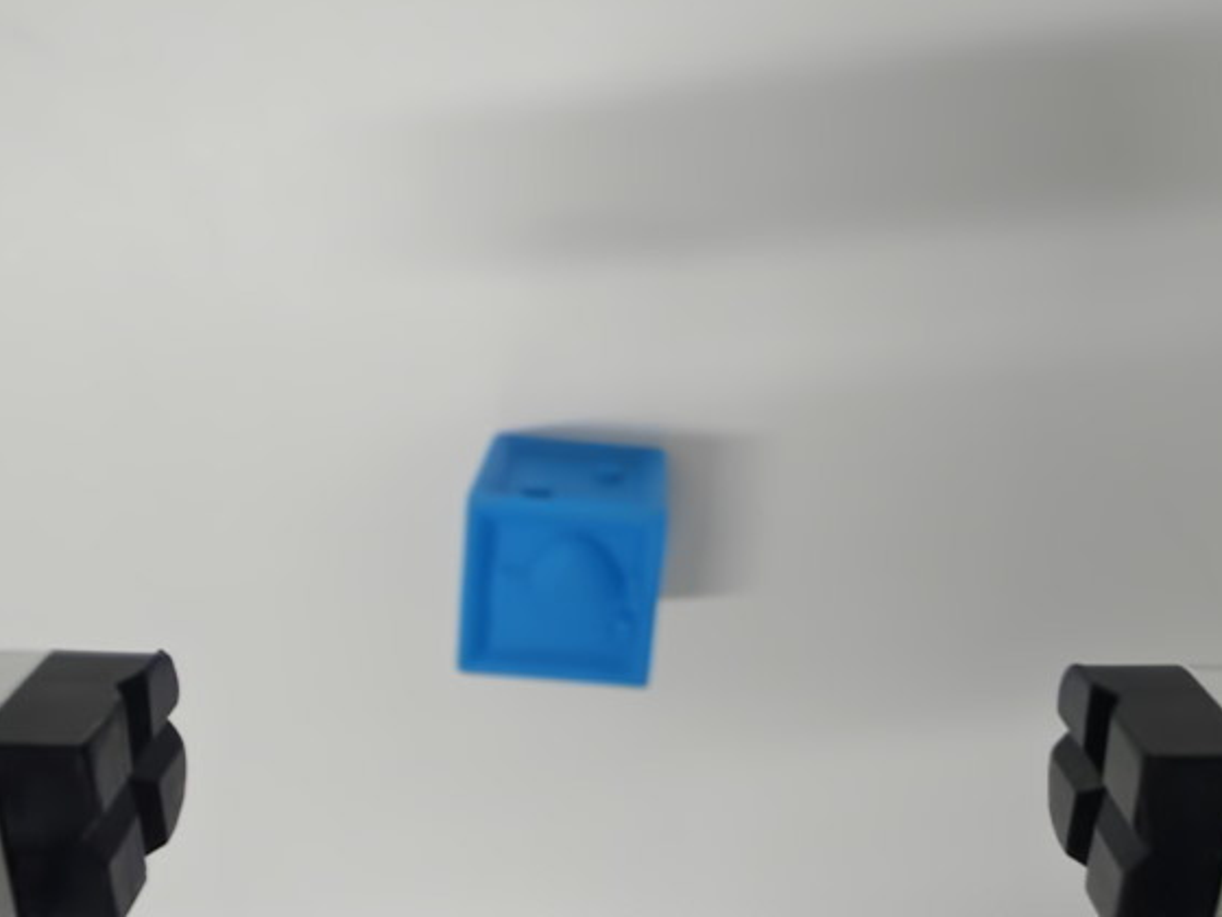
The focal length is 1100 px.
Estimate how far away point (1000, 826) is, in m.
0.377
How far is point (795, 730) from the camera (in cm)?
36.7
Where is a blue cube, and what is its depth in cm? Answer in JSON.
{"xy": [568, 514], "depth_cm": 29.2}
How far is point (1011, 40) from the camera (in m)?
0.305
